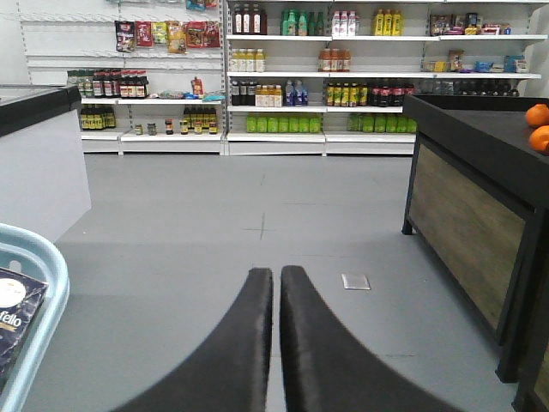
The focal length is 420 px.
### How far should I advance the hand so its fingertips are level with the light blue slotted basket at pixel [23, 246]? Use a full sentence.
Moving straight along its axis, the tool tip reaches the level of the light blue slotted basket at pixel [23, 246] after 19.0 cm.

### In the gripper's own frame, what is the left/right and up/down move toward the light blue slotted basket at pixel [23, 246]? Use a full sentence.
To line the gripper up with the light blue slotted basket at pixel [23, 246] in its own frame, it should move 18.7 cm left and 8.6 cm down.

